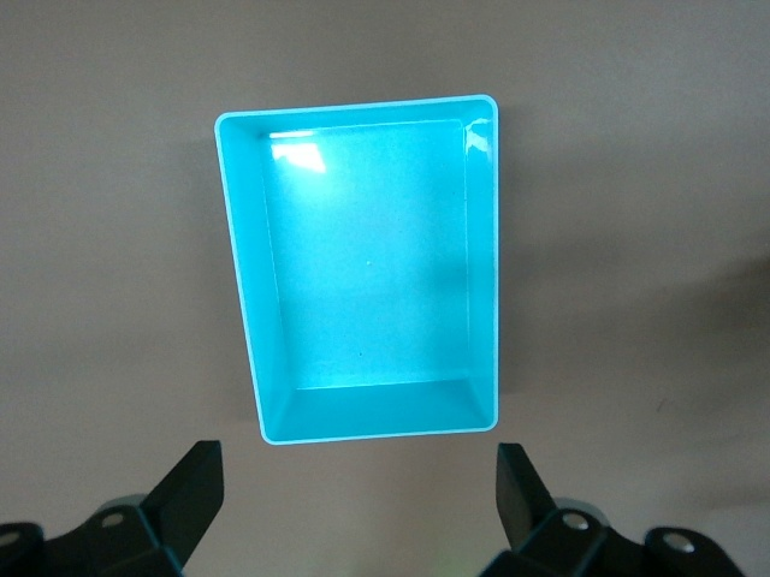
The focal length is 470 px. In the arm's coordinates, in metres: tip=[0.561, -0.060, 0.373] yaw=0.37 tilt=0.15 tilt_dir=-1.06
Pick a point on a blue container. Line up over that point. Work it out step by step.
Blue container: pixel (374, 266)
Going straight down, the gripper lands at: (372, 271)
Gap right in the picture: about 0.003 m
Gap up in the picture: about 0.007 m
Picture right, in the arm's axes = (cos(yaw), sin(yaw)) = (cos(0.37), sin(0.37)) = (0.932, 0.362)
Picture up, in the arm's axes = (-sin(yaw), cos(yaw)) = (-0.362, 0.932)
Move = gap right * picture right + gap up * picture up = 0.003 * (0.932, 0.362) + 0.007 * (-0.362, 0.932) = (0.000, 0.008) m
Target = tip + move = (0.561, -0.060) + (0.000, 0.008) = (0.561, -0.052) m
Distance to move = sqrt(0.000^2 + 0.008^2) = 0.008 m
Lined up before moving (within 0.02 m)? 0.008 < 0.02, so yes
